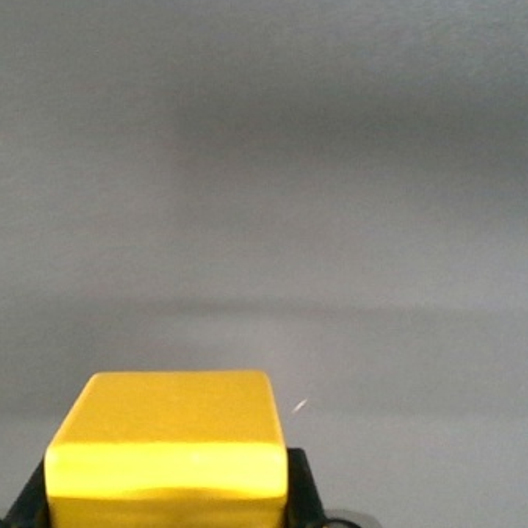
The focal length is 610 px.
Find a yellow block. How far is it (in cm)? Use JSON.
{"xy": [165, 462], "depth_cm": 12.2}
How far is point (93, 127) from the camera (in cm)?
26.1
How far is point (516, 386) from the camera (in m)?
0.291
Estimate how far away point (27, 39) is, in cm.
25.2
